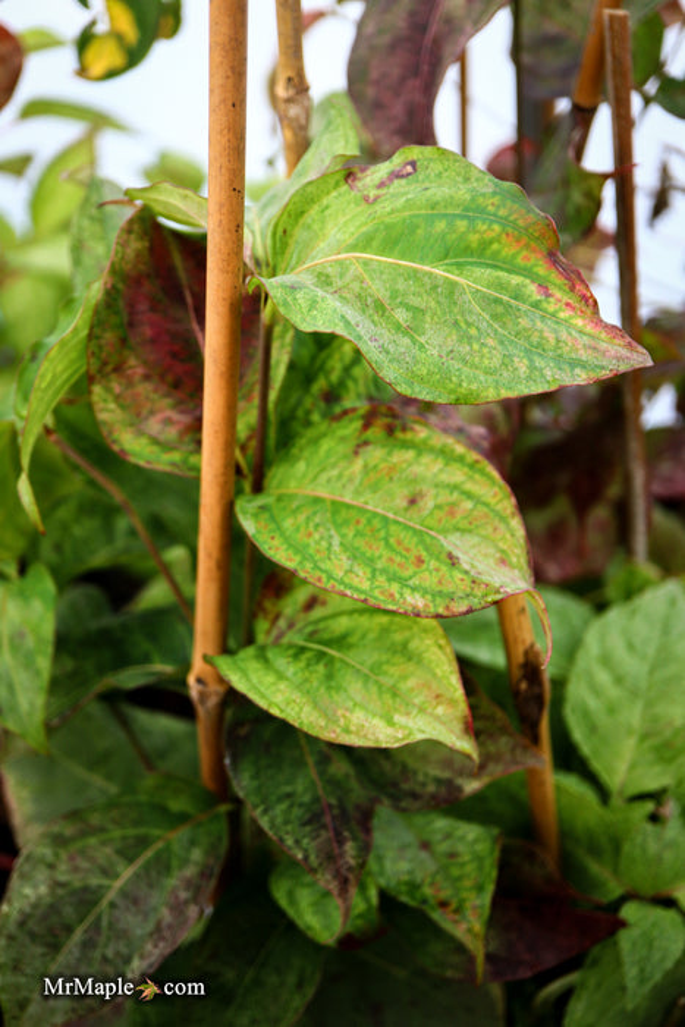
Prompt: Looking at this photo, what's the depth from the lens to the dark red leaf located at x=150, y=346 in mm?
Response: 323 mm

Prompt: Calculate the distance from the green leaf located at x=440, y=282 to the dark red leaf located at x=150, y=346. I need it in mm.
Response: 101 mm

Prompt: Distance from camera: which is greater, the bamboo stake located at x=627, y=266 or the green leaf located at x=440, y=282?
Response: The bamboo stake

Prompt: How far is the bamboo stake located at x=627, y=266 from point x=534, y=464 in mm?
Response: 126 mm

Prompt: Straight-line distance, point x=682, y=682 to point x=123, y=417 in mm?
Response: 213 mm

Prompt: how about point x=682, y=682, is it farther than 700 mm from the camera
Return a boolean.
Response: False

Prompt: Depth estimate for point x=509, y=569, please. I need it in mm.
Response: 268 mm

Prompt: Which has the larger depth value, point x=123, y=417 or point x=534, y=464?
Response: Point x=534, y=464

